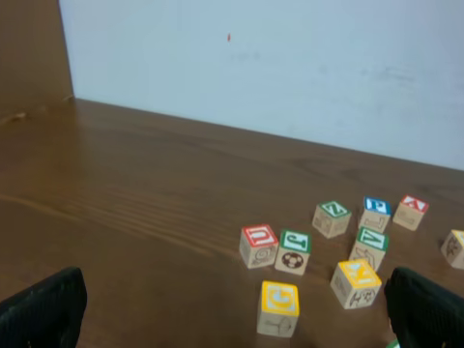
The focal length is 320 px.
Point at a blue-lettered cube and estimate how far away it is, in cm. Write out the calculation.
Pixel: (376, 216)
Edges: (364, 212), (388, 217)
Apparent size = √((388 - 364)² + (217 - 212)²) = 25 px
True size ≈ 2.9 cm
Depth = focal length · true size / apparent size = 320 · 2.9 / 25 = 37.1 cm
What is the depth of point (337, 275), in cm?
29.5
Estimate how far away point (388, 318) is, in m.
0.283
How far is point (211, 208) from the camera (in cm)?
40.1
